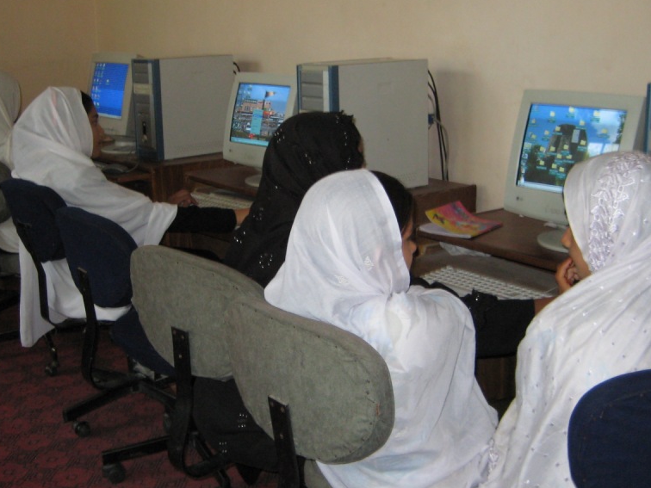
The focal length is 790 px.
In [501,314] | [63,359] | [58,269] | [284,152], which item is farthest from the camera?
[63,359]

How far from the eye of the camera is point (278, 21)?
355 centimetres

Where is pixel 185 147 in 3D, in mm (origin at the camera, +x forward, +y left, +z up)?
(3578, 636, 438)

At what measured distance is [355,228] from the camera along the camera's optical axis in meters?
1.34

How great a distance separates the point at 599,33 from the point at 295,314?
5.08ft

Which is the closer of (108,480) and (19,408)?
(108,480)

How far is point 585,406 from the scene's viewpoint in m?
1.08

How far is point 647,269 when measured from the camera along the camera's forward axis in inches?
47.9

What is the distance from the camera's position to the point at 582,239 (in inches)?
53.5

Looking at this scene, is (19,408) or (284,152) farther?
(19,408)

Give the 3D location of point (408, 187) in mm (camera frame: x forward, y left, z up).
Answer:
(2805, -291, 200)

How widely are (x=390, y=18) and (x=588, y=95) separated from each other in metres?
1.14

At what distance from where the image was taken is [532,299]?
5.65 feet

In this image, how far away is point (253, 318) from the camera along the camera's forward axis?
53.4 inches

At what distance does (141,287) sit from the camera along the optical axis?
175 cm

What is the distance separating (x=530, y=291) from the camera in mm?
2041

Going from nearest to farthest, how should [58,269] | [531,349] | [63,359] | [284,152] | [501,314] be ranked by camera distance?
[531,349] < [501,314] < [284,152] < [58,269] < [63,359]

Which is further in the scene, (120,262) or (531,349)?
(120,262)

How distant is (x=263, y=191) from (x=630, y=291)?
1.04 m

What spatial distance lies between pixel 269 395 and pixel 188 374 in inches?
15.7

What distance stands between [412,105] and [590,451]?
1.82 metres

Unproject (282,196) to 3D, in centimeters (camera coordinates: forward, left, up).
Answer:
(197, 11, 12)

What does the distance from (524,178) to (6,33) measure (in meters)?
3.51
